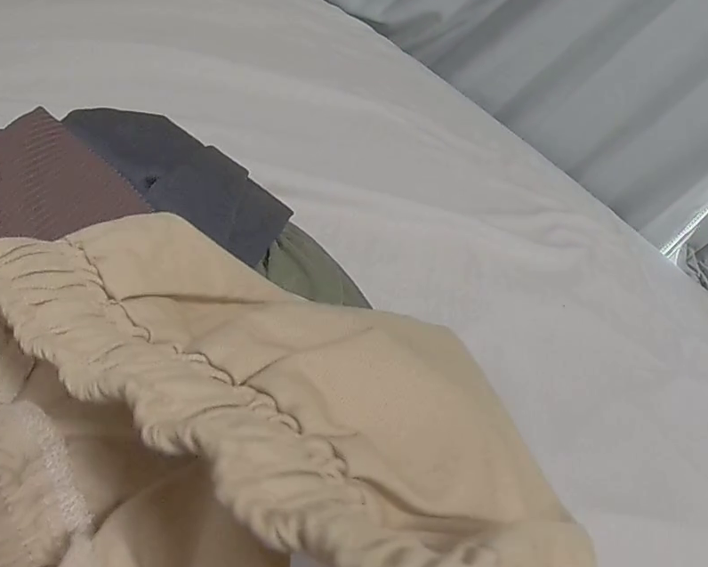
Which one is deeper in the image, the point at (667, 425) or the point at (446, 16)? Tell me briefly. I think the point at (446, 16).
How far off is the point at (623, 225) from whoever took this picture? Tell me briefly. Estimated at 106.2 centimetres.
What's the camera's distance to the point at (375, 160)? Tell me briefly. 50.2 centimetres.
If I'm looking through this camera, how far away is the point at (533, 208)? Tell me briefly. That's 68.9 centimetres.
Is the point at (663, 518) further away from the camera than the point at (369, 9)? no
How long would a straight line from the point at (667, 425) to the point at (446, 16) be? Tell me briefly. Looks like 94.3 centimetres.
